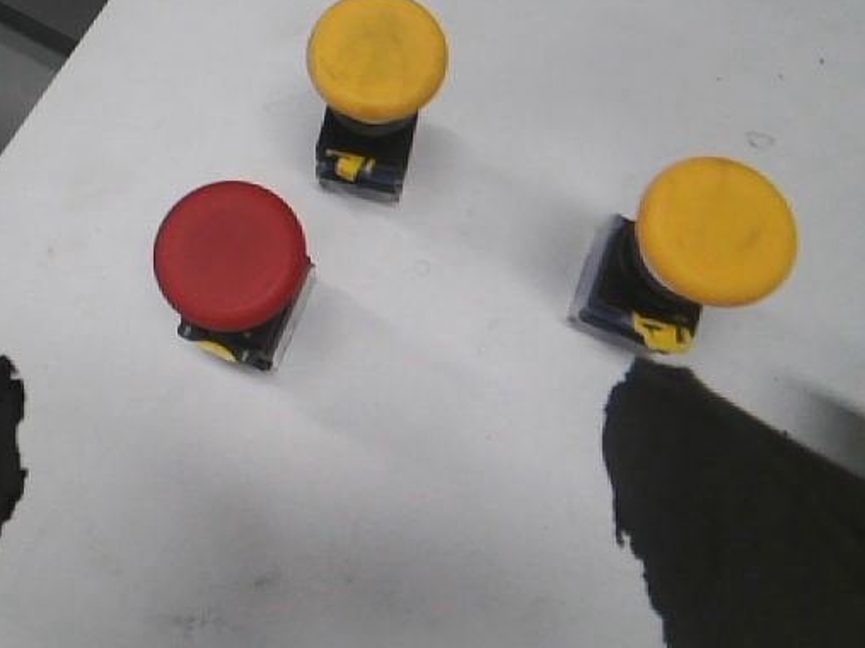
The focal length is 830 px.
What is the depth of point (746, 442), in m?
0.079
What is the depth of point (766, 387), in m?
0.267
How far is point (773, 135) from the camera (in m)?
0.293
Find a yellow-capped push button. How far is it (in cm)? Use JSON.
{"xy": [717, 236], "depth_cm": 20.6}
